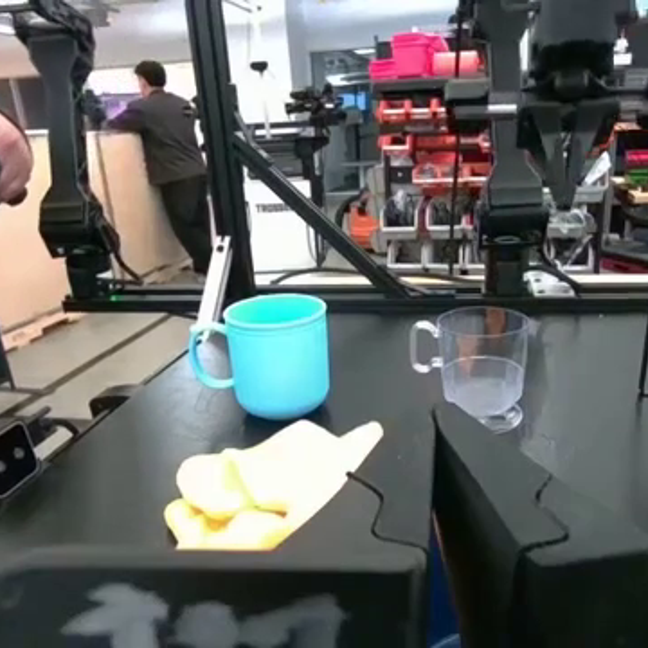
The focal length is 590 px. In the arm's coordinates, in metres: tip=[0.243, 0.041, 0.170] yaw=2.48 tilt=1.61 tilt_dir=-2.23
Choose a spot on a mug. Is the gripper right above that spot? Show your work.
Mug: at (274, 330)
Where the gripper would land: below the picture
Error right in the picture ≈ -0.097 m
Error up in the picture ≈ 0.346 m
Picture right, in the arm's axes = (cos(yaw), sin(yaw)) = (cos(2.48), sin(2.48)) = (-0.789, 0.614)
Picture up, in the arm's axes = (-sin(yaw), cos(yaw)) = (-0.614, -0.789)
Move = error right × picture right + error up × picture up = -0.097 × (-0.789, 0.614) + 0.346 × (-0.614, -0.789) = (-0.136, -0.333) m
Goal = tip + move = (0.243, 0.041) + (-0.136, -0.333) = (0.107, -0.292) m
Length of the move = √((-0.136)² + (-0.333)²) = 0.360 m
Lined up (within 0.02 m)? 0.360 ≥ 0.02, so no
